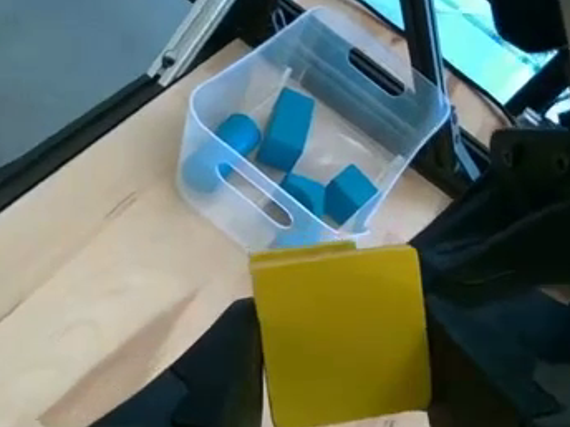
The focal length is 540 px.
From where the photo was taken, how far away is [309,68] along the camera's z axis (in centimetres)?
48.7

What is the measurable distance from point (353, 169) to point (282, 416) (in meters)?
0.338

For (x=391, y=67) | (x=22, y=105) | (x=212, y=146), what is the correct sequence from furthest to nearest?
(x=22, y=105) > (x=391, y=67) > (x=212, y=146)

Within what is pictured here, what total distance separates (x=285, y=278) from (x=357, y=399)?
0.025 m

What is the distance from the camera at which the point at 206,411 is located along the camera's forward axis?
0.207 ft

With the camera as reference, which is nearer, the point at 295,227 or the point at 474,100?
the point at 295,227

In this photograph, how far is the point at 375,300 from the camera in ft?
0.302

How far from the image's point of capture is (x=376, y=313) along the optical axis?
9.2 centimetres

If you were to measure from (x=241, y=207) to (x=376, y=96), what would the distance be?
0.187 metres

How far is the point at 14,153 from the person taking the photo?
0.352 metres

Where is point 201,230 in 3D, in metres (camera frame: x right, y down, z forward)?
(-0.058, 0.012, 0.377)

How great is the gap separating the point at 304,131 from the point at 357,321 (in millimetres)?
339

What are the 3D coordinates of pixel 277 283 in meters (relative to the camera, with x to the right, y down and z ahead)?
(-0.001, 0.012, 0.092)

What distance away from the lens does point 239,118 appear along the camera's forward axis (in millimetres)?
403

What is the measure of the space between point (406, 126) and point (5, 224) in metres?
0.321

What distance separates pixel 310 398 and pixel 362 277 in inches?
0.91

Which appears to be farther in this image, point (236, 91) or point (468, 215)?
point (236, 91)

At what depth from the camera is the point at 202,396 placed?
0.218 ft

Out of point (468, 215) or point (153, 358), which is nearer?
point (468, 215)

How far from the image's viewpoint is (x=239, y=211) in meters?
0.356

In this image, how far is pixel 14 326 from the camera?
0.295 meters

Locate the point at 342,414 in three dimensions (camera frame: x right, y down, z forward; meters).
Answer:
(0.010, 0.035, 0.093)

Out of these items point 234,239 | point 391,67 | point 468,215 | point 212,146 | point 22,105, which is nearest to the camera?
point 468,215
